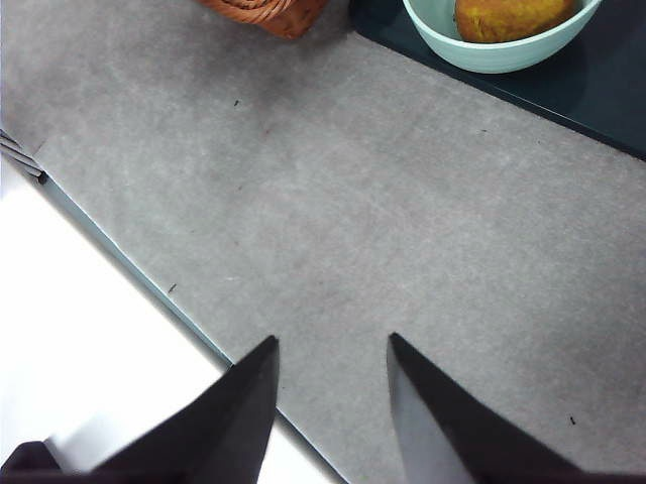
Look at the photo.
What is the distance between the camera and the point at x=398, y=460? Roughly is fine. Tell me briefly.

261 millimeters or so.

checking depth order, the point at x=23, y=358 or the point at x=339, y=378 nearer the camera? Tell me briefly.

The nearer one is the point at x=339, y=378.

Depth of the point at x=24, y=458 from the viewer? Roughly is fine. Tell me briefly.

Somewhere near 313 millimeters.

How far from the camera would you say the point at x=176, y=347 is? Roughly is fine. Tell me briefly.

It's roughly 326 millimeters from the lens.

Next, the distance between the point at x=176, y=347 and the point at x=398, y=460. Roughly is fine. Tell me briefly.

Roughly 170 millimeters.

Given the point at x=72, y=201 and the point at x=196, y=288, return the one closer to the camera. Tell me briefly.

Pretty sure it's the point at x=196, y=288.

